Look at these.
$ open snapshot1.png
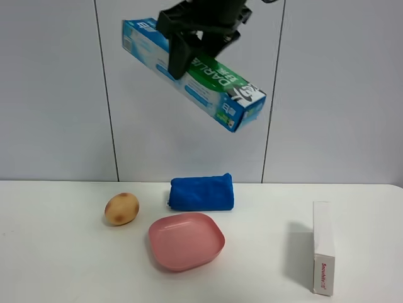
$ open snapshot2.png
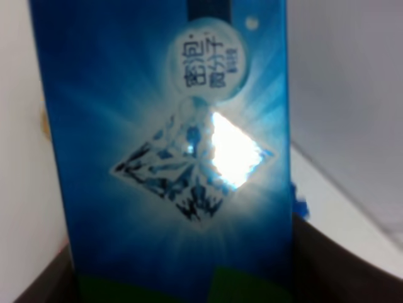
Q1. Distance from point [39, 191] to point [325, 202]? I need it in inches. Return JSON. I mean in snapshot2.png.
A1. {"result_in": 13.5}

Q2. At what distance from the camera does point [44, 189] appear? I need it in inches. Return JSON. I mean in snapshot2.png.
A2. {"result_in": 16.1}

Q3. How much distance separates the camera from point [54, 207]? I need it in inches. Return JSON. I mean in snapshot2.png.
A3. {"result_in": 15.9}

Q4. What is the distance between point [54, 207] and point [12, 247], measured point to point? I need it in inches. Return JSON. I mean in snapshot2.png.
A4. {"result_in": 2.2}

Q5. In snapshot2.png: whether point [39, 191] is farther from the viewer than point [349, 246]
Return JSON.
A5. {"result": false}

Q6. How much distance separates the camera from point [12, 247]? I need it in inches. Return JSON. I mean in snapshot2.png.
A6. {"result_in": 15.4}

